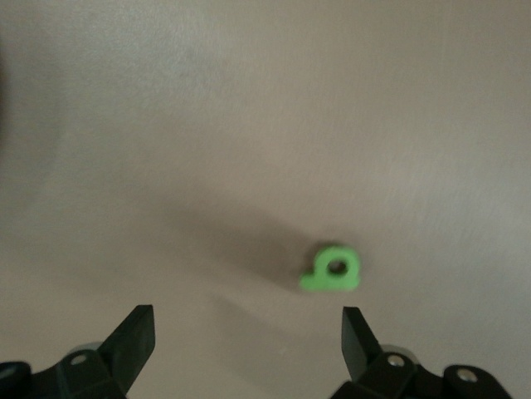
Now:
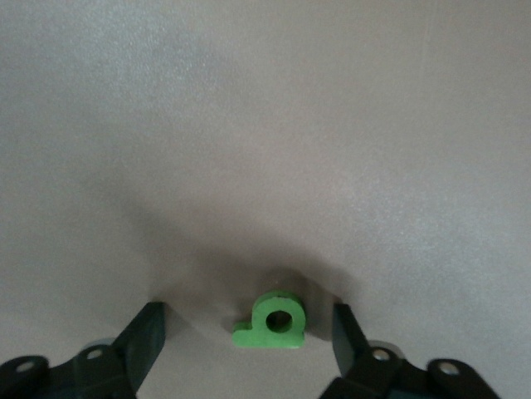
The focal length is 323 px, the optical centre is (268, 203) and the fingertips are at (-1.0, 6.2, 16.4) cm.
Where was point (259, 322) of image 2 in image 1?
[320, 270]
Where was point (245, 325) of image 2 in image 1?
[309, 273]
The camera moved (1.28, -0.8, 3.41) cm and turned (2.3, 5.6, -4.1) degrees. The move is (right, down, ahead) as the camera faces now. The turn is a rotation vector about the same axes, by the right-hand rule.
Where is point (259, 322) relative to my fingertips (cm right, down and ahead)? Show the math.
Same point in image 1: (320, 270)
Lens distortion: small
Without the rotation = (320, 270) rotated by (-2.3, -5.6, 4.1) degrees = (283, 285)
Shift in y = 285 - 322 = -37 px
Pixels from centre = 285 - 203 = 82 px
Depth = (focal length · move down - pixels from centre · move ahead) / shift = (323 · (-0.8) - 82 · 3.41) / (-37) = (-258.4 - 279.62) / (-37) = -538.02 / (-37) = 14.5 cm
Right of the camera = (x - centre x) · depth / focal length = (259 - 268) · 14.5 / 323 = -0.4 cm
Down from the camera = (y - centre y) · depth / focal length = (322 - 203) · 14.5 / 323 = 5.3 cm
From the fingertips = (right, down, depth) - fingertips = (-0.4, 5.3, 14.5) - (-1.0, 6.2, 16.4) = (0.6, -0.9, -1.9) cm
Between the fingers? yes
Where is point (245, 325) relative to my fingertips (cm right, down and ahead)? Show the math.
Same point in image 1: (309, 273)
Lens distortion: small
Without the rotation = (309, 273) rotated by (-2.3, -5.6, 4.1) degrees = (272, 288)
Shift in y = 288 - 325 = -37 px
Pixels from centre = 288 - 203 = 85 px
Depth = (focal length · move down - pixels from centre · move ahead) / shift = (323 · (-0.8) - 85 · 3.41) / (-37) = (-258.4 - 289.85) / (-37) = -548.25 / (-37) = 14.8 cm
Right of the camera = (x - centre x) · depth / focal length = (245 - 268) · 14.8 / 323 = -1.1 cm
Down from the camera = (y - centre y) · depth / focal length = (325 - 203) · 14.8 / 323 = 5.6 cm
From the fingertips = (right, down, depth) - fingertips = (-1.1, 5.6, 14.8) - (-1.0, 6.2, 16.4) = (-0.1, -0.6, -1.6) cm
Between the fingers? yes
